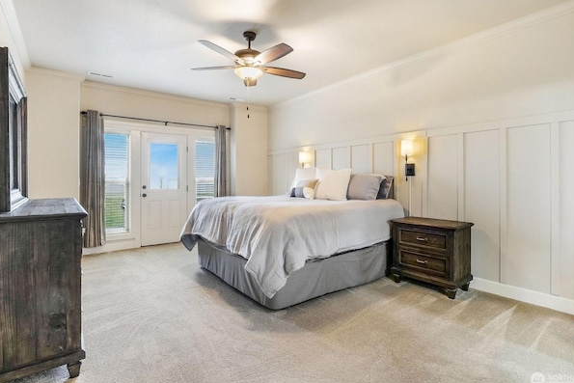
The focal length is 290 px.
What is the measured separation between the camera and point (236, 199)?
3718mm

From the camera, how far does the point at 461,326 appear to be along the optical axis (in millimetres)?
2342

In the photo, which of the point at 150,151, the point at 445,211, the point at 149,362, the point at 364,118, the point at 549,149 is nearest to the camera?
the point at 149,362

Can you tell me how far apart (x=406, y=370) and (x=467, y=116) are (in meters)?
2.74

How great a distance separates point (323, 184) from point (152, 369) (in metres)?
2.86

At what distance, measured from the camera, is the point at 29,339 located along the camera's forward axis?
1679 millimetres

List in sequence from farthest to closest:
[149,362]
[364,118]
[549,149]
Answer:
[364,118], [549,149], [149,362]

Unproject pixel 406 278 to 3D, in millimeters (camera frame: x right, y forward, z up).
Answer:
(1423, 3456, -1031)

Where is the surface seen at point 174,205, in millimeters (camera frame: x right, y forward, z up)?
(-2173, 5707, -278)

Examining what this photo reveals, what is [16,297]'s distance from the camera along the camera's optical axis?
1.65m

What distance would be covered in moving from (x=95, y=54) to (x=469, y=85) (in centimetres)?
449

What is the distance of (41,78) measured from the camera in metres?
4.25

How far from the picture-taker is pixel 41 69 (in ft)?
13.8

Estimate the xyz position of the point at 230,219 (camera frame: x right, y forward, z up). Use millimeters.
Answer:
(-591, 3070, -291)

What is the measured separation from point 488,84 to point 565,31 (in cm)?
68

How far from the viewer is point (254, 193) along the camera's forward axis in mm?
6365

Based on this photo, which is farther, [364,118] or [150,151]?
[150,151]

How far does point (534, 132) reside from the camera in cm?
275

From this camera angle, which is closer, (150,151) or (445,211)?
(445,211)

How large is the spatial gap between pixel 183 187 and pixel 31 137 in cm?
234

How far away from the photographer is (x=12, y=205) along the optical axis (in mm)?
2020

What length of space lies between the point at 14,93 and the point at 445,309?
411cm

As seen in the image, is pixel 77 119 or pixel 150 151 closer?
pixel 77 119
